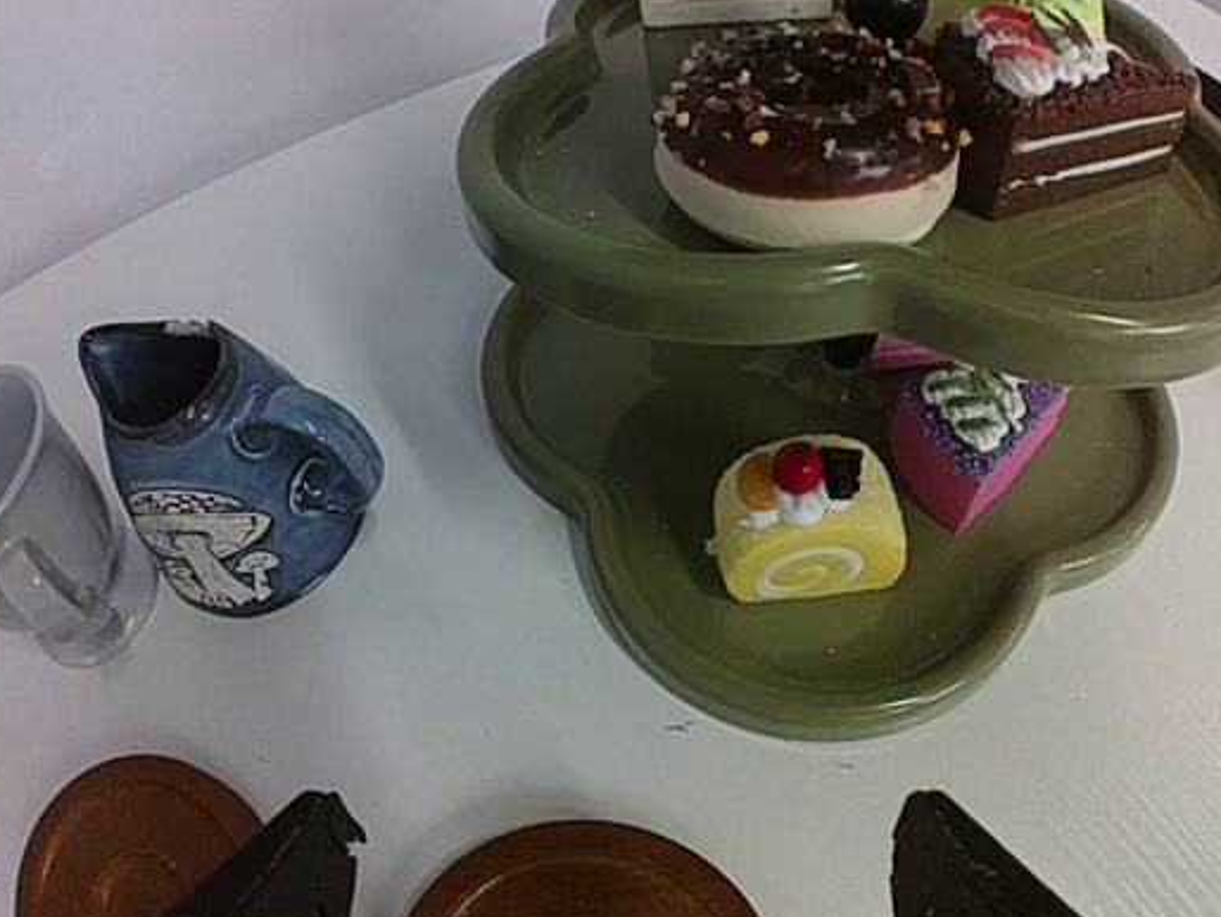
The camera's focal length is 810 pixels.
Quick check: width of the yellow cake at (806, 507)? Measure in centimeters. About 5.7 cm.
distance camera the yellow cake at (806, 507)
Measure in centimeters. About 22.3 cm.
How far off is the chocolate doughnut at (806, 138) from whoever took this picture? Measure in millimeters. About 147 mm.
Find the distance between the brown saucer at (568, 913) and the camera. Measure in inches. About 7.8 in.
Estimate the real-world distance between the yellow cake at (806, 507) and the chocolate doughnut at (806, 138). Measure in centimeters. About 11.0 cm.
